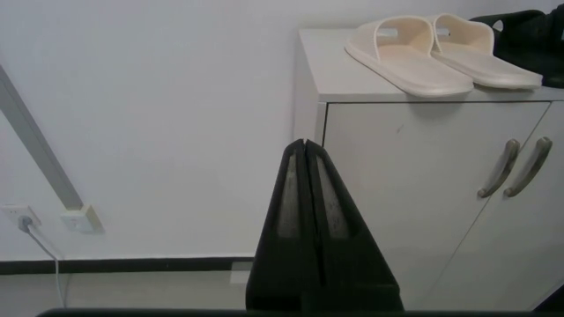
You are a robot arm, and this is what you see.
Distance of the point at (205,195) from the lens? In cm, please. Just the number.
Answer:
62.7
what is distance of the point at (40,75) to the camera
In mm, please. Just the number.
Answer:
461
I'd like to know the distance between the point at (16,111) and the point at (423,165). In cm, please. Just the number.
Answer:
63.3
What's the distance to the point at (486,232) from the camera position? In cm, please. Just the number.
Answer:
38.0
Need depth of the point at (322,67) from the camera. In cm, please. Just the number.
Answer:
29.4
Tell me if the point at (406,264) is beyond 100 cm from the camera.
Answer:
no
